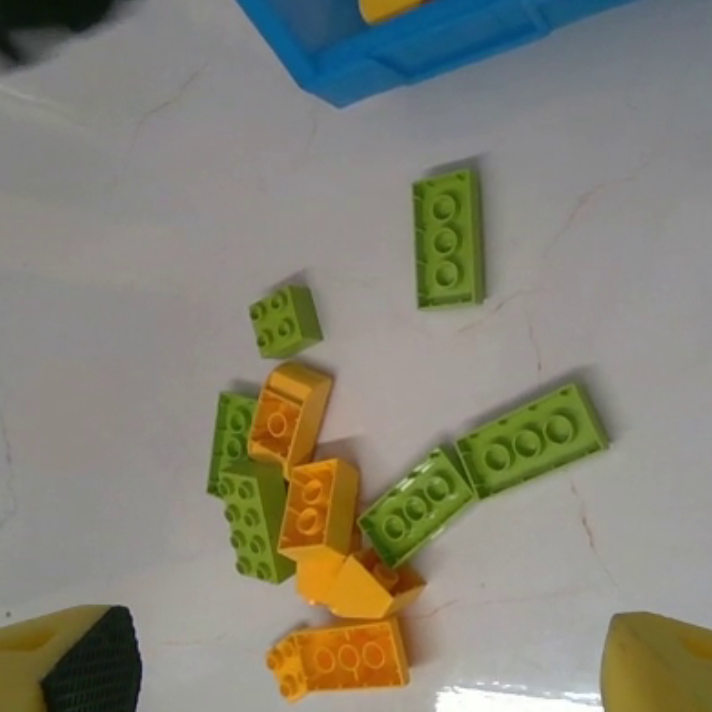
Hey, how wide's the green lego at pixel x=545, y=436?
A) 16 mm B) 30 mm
B
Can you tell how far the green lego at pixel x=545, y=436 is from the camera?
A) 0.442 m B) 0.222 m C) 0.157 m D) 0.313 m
D
